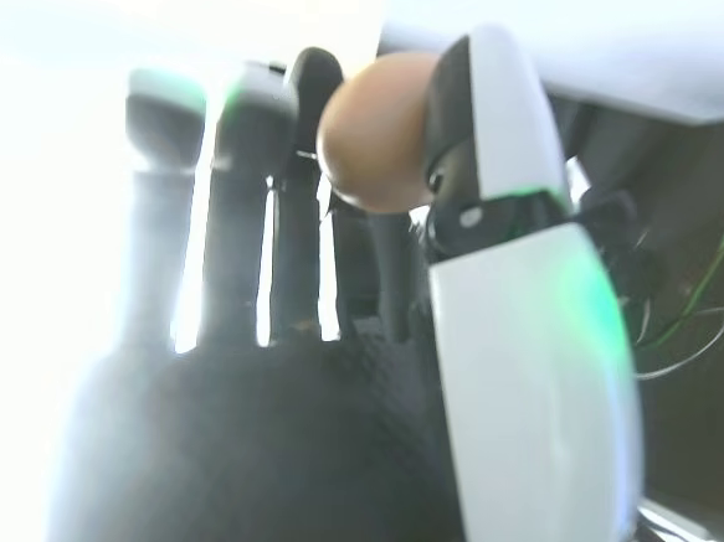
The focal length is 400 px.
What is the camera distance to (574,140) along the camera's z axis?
0.745m

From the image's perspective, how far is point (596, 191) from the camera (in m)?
0.760

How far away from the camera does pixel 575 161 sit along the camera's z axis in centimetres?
76.0

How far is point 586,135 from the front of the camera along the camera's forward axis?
0.731m

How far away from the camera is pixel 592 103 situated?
2.309 feet
